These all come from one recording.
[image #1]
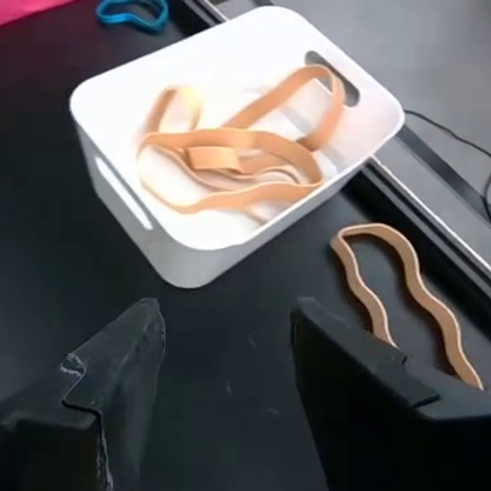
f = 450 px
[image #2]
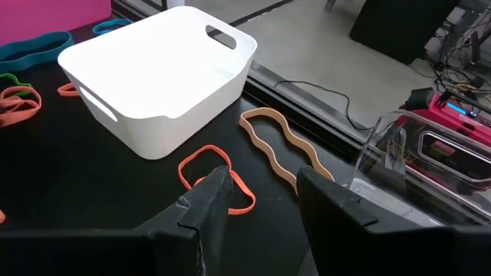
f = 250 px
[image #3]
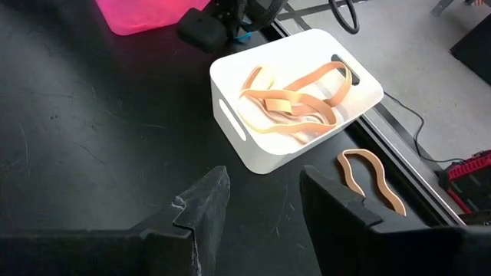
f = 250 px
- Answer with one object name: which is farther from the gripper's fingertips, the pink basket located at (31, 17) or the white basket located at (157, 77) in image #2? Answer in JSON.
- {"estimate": "pink basket"}
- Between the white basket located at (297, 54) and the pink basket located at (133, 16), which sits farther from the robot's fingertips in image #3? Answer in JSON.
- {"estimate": "pink basket"}
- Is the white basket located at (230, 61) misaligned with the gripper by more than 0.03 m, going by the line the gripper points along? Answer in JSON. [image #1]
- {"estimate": true}
